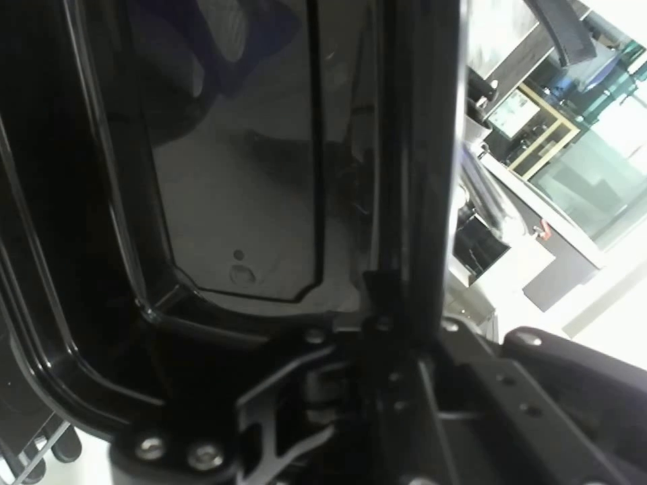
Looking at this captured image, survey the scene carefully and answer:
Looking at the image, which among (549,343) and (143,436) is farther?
(549,343)

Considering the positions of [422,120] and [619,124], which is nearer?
[422,120]

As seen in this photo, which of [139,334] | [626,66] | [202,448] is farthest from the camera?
[626,66]

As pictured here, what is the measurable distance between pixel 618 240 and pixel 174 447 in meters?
5.637

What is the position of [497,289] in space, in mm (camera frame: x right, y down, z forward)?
(571, 156, 1654)

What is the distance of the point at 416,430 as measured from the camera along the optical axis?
8.2 cm

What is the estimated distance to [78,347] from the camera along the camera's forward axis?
201mm

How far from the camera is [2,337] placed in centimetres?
36.6

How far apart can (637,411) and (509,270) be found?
1.611 meters

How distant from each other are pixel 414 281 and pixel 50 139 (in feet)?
0.475

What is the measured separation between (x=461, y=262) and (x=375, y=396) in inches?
69.10

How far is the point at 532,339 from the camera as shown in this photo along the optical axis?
0.122m

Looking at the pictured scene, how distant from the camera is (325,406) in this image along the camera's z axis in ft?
0.402

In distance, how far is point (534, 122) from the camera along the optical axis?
525.9cm

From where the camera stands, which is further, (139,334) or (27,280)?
(139,334)

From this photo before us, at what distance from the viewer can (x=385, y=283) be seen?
13.9 centimetres

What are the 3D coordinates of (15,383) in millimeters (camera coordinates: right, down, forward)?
(-233, 107, 363)

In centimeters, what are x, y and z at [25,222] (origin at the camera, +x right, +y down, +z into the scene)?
(-11.0, -0.7, 17.8)

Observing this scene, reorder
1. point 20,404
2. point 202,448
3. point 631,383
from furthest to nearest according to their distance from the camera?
point 20,404
point 631,383
point 202,448

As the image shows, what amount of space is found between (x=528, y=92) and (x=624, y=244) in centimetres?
176.4

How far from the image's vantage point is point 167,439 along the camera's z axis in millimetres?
85

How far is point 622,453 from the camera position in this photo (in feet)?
0.347

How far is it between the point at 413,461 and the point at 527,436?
0.022 m
